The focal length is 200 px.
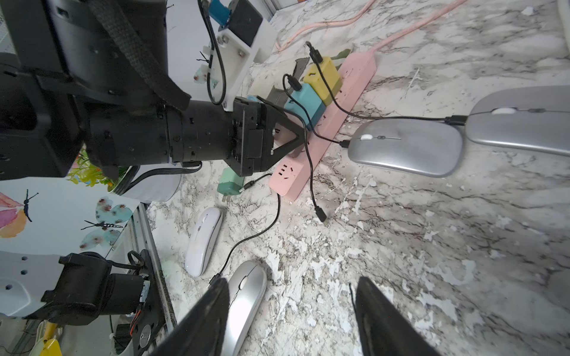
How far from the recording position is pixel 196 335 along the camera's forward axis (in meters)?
0.067

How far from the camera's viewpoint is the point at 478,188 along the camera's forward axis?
179mm

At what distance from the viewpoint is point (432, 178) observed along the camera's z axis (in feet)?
0.668

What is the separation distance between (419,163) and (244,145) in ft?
0.573

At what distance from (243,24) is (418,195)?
0.746 feet

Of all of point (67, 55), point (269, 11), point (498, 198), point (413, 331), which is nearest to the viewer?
point (413, 331)

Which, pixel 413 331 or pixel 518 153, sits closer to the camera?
pixel 413 331

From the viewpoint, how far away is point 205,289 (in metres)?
0.320

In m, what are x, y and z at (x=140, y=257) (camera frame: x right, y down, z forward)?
(-0.320, 0.165, 0.436)

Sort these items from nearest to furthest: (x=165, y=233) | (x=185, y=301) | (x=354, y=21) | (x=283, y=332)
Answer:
(x=283, y=332) < (x=185, y=301) < (x=354, y=21) < (x=165, y=233)

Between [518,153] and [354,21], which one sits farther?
[354,21]

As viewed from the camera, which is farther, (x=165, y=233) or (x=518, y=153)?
(x=165, y=233)

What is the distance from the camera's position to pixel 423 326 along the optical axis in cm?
16.3

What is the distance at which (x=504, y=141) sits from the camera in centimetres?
16.8

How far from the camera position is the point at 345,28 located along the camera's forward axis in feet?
1.270

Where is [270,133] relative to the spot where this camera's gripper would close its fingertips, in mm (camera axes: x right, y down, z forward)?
(-17, -91, 103)

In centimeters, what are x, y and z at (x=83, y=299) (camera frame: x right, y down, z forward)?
(-30.6, 17.3, 30.1)

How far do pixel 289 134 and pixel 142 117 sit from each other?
0.154m

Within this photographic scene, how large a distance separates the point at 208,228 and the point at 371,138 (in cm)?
28.6

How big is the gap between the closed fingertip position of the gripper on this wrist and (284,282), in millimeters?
169

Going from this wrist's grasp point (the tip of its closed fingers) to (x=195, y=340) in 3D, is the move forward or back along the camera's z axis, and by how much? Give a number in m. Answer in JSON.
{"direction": "back", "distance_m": 0.029}

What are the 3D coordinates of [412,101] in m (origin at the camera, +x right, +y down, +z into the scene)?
(0.157, -0.088, 0.248)

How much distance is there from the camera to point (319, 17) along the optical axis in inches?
18.24

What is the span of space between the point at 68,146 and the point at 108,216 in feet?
1.958

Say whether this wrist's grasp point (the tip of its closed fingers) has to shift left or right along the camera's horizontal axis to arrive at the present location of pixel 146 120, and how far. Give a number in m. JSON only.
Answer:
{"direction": "left", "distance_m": 0.102}

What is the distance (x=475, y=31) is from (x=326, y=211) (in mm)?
270

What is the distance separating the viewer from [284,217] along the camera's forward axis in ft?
0.947
